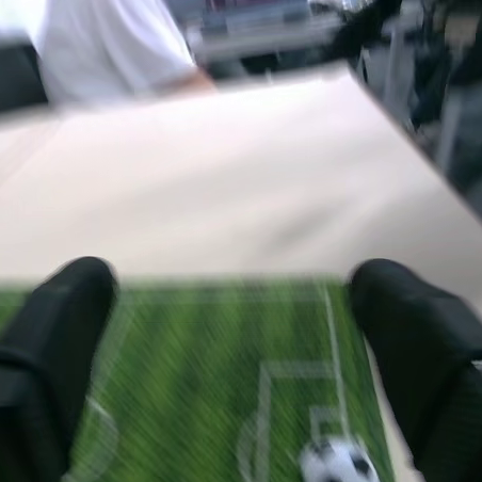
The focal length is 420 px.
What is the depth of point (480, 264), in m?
0.214
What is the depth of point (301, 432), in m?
0.153
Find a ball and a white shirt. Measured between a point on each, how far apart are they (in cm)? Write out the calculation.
Ball: at (338, 476), depth ~ 12.9 cm
White shirt: at (112, 46), depth ~ 90.6 cm
Offset across the image ~ 57.7 cm
Depth offset = 90.6 - 12.9 = 77.7 cm
Total distance = sqrt(offset across the image**2 + depth offset**2) = sqrt(57.7**2 + 77.7**2) = 96.8 cm
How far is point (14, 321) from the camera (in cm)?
7.8
